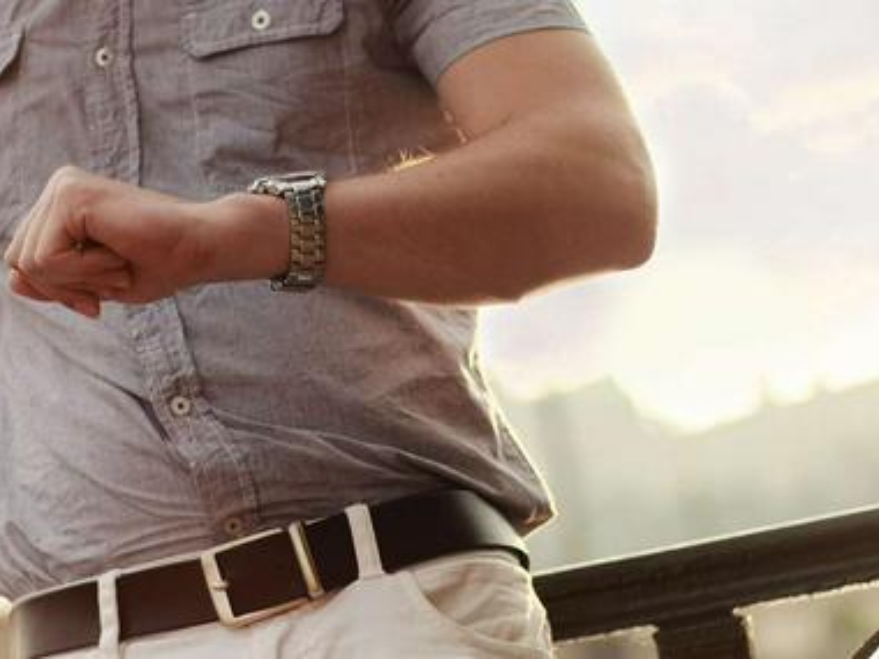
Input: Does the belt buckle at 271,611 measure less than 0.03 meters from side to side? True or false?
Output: False.
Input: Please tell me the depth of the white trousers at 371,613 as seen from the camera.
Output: About 1.5 meters.
